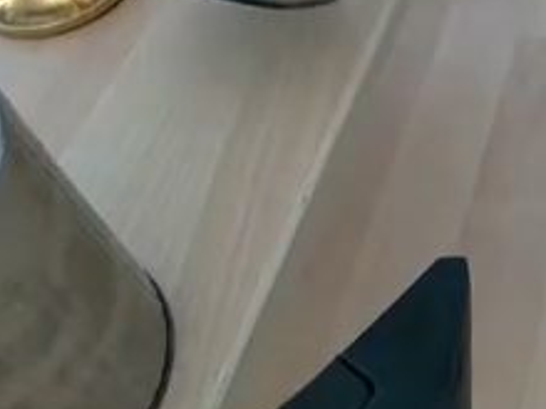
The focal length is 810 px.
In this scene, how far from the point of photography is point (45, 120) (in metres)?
0.293

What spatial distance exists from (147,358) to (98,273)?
3.4cm

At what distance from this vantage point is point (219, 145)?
0.879 feet

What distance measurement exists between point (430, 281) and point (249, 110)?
0.605 ft

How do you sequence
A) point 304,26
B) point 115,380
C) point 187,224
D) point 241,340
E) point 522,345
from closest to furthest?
1. point 115,380
2. point 241,340
3. point 187,224
4. point 304,26
5. point 522,345

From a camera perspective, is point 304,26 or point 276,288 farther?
point 304,26

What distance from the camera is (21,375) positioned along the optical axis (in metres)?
0.178

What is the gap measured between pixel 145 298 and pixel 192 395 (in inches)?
1.11

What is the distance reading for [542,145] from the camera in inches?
16.19

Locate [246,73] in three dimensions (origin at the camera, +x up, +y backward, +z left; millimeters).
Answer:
(46, -283, 8)

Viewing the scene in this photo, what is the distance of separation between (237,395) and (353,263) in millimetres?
185

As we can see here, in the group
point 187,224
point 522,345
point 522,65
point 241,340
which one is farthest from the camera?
point 522,65

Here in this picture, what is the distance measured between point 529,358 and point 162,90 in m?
0.197

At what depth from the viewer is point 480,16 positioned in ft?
1.550

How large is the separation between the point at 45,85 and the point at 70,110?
0.017 metres

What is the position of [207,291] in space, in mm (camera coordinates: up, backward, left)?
(-24, -239, 17)

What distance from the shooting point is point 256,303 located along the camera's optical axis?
0.232m

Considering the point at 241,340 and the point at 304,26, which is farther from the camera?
the point at 304,26

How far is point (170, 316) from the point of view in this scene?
23.7 centimetres

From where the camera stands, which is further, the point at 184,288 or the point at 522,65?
the point at 522,65

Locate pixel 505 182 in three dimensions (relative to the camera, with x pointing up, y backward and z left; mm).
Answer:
(11, -405, -120)

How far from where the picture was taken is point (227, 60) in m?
0.288

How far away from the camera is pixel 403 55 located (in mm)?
471
